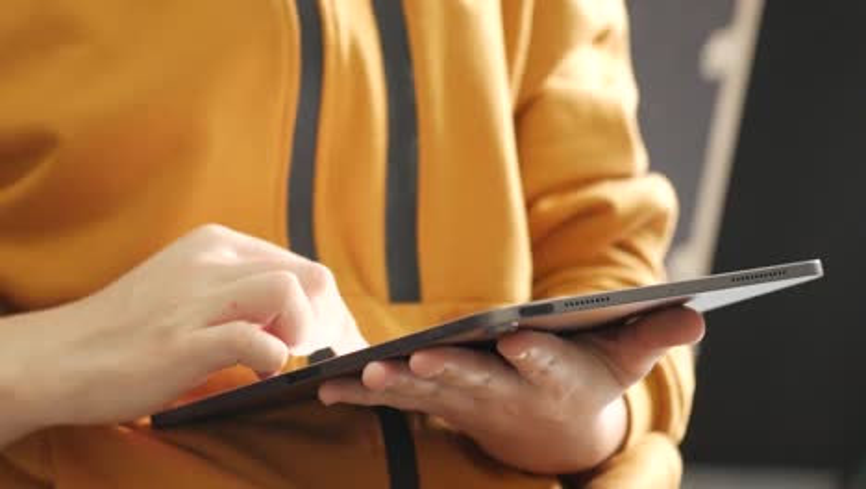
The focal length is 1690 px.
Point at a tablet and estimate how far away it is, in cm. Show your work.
Position in the image: (496, 326)
Edge pixels: (152, 421), (818, 265)
Span in the image = √((818 − 152)² + (421 − 265)²) = 684 px
True span ≈ 29.5 cm
Distance from the camera = focal length × true span ÷ span in the image = 1690 × 29.5 ÷ 684 = 72.9 cm
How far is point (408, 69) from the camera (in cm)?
94.6
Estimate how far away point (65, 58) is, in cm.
88.6
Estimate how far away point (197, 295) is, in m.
0.783
